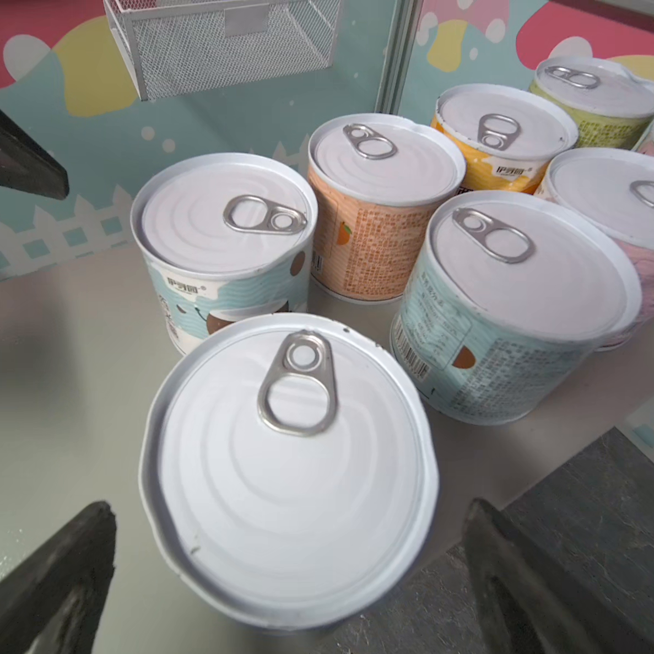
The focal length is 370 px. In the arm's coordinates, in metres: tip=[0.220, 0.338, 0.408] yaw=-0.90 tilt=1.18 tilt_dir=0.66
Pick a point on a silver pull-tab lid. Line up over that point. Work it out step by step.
Silver pull-tab lid: at (303, 359)
Spot straight below the gripper: (284, 526)
Gap right in the picture ≈ 0.005 m
Gap up in the picture ≈ 0.045 m
Picture right, in the arm's axes = (cos(yaw), sin(yaw)) = (cos(-0.90), sin(-0.90)) = (0.622, -0.783)
Picture up, in the arm's axes = (-sin(yaw), cos(yaw)) = (0.783, 0.622)
Move = gap right × picture right + gap up × picture up = 0.005 × (0.622, -0.783) + 0.045 × (0.783, 0.622) = (0.038, 0.024) m
Goal = tip + move = (0.220, 0.338) + (0.038, 0.024) = (0.258, 0.362) m
Distance to move = √(0.038² + 0.024²) = 0.045 m
Lined up before the move (within 0.02 m)? 0.045 ≥ 0.02, so no
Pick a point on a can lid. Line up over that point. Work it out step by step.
Can lid: at (596, 86)
Spot straight below the gripper: (284, 526)
Gap right in the picture ≈ 0.196 m
Gap up in the picture ≈ 0.230 m
Picture right, in the arm's axes = (cos(yaw), sin(yaw)) = (cos(-0.90), sin(-0.90)) = (0.622, -0.783)
Picture up, in the arm's axes = (-sin(yaw), cos(yaw)) = (0.783, 0.622)
Move = gap right × picture right + gap up × picture up = 0.196 × (0.622, -0.783) + 0.230 × (0.783, 0.622) = (0.302, -0.010) m
Goal = tip + move = (0.220, 0.338) + (0.302, -0.010) = (0.522, 0.328) m
Distance to move = √(0.302² + (-0.010)²) = 0.302 m
Lined up before the move (within 0.02 m)? 0.302 ≥ 0.02, so no
